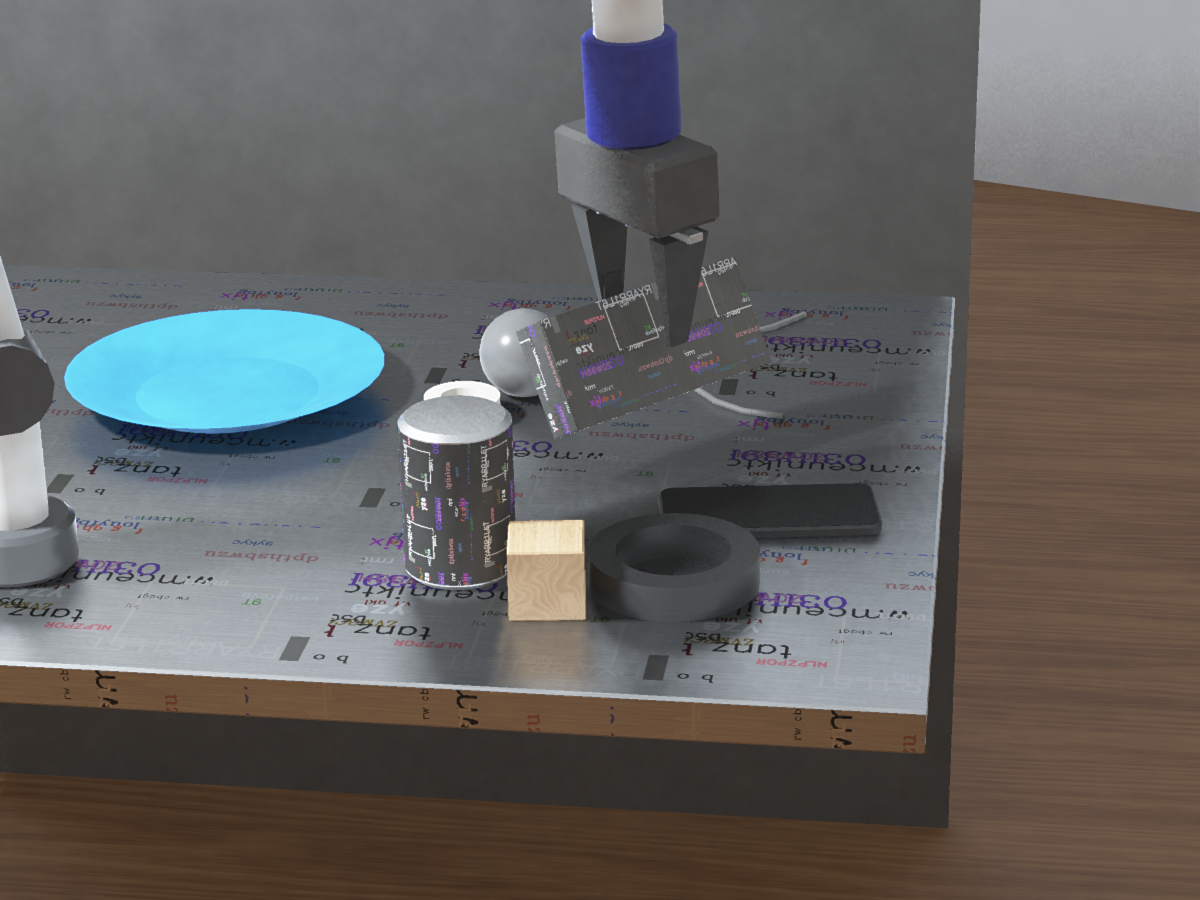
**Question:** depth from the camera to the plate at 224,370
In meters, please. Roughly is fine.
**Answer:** 2.2

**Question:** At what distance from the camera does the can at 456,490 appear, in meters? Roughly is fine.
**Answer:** 1.8

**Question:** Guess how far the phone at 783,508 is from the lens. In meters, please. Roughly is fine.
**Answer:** 1.9

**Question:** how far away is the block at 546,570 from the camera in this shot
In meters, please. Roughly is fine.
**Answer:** 1.8

